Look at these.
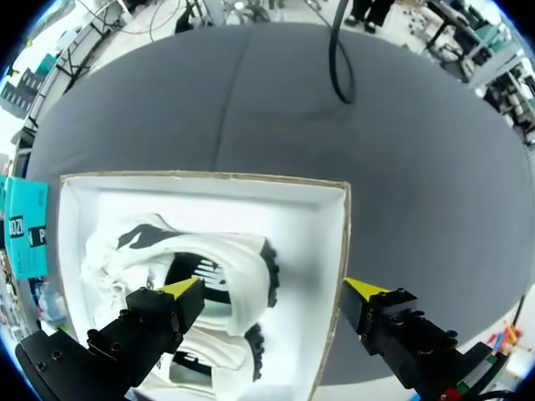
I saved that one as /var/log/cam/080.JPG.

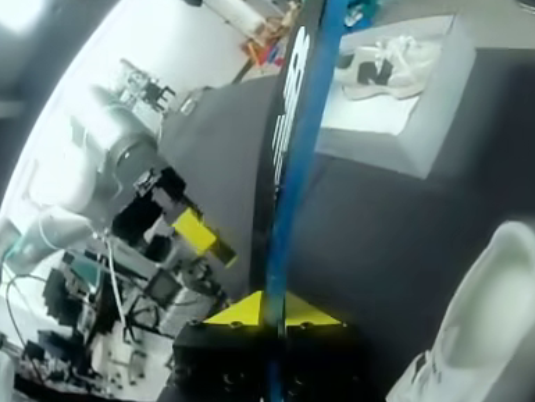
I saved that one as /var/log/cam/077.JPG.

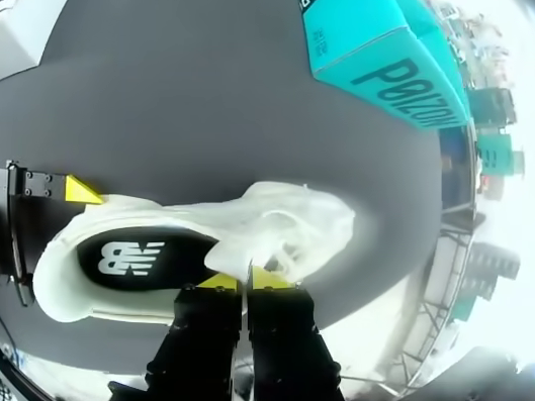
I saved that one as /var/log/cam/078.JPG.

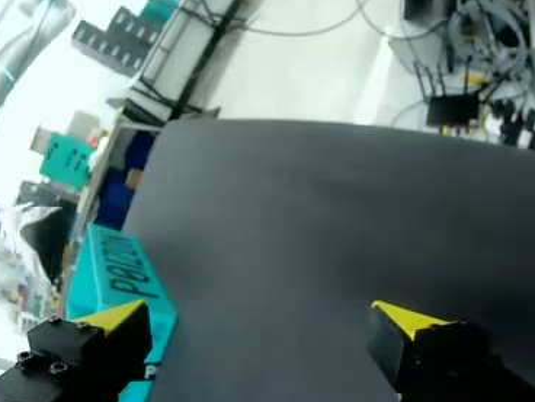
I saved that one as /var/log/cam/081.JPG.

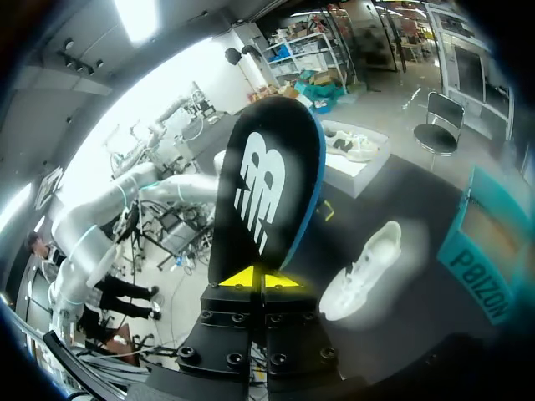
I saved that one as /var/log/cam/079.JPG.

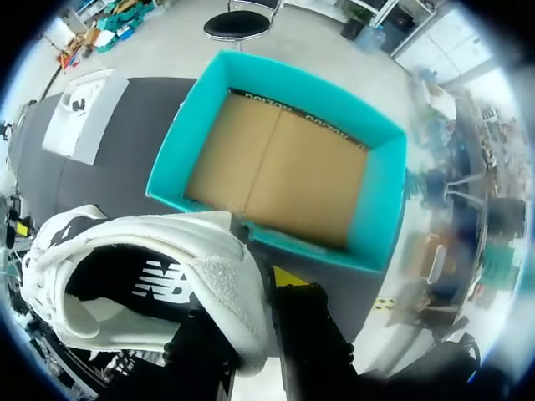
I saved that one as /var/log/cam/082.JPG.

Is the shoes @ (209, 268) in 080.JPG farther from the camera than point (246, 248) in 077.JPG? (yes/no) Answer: no
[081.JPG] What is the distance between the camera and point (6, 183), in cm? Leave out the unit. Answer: 229.7
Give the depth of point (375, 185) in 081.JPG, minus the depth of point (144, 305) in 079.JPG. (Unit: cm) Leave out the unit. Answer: -131.7
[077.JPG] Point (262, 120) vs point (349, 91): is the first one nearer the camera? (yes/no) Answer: no
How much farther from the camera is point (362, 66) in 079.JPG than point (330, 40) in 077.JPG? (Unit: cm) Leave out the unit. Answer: 251.3
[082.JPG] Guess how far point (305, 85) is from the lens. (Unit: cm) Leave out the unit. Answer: 27.3
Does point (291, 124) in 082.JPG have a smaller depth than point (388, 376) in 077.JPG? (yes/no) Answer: no
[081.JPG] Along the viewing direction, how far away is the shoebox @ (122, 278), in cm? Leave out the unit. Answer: 56.8
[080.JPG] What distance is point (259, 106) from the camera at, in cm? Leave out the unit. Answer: 25.2
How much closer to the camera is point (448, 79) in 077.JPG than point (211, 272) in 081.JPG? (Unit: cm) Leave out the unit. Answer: 14.2
